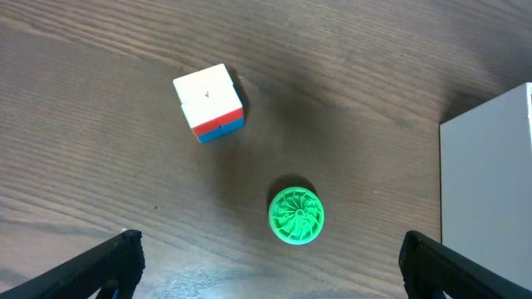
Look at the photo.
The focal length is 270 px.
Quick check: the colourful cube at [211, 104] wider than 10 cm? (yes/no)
no
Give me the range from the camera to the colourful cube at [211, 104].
Roughly 24 cm from the viewpoint.
